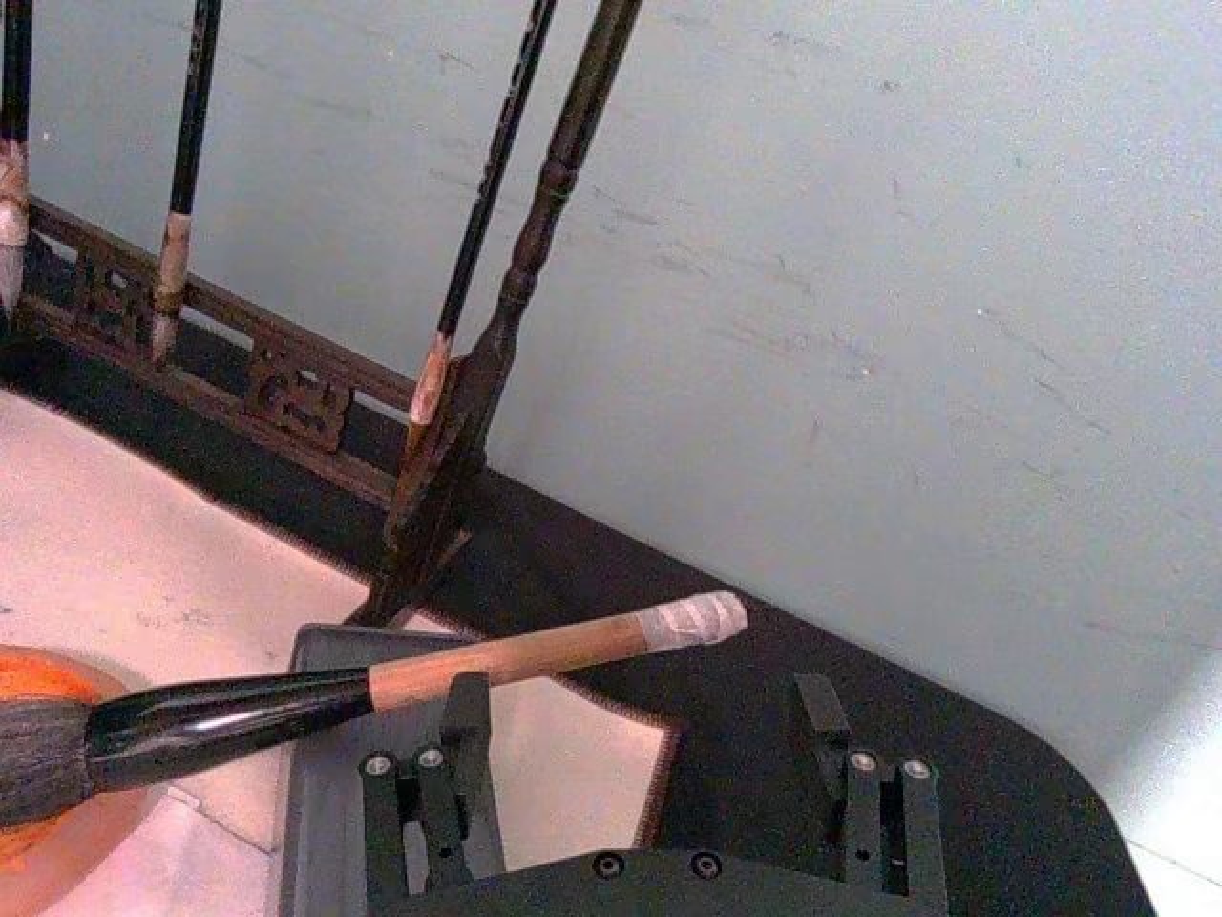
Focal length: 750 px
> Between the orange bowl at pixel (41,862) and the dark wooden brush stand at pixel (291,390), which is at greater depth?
dark wooden brush stand
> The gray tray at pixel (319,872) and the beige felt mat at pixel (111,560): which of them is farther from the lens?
beige felt mat
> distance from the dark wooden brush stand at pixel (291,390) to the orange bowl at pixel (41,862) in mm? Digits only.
182
